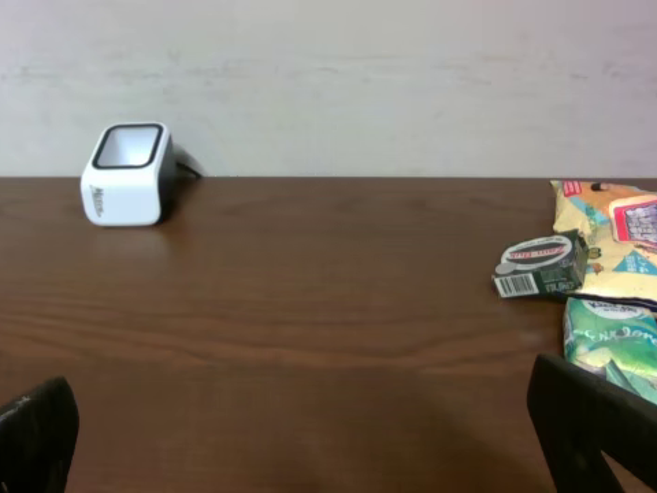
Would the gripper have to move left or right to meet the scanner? left
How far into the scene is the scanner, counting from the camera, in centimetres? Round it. 48
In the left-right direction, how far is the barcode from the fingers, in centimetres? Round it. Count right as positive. +19
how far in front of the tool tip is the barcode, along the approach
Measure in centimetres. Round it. 24
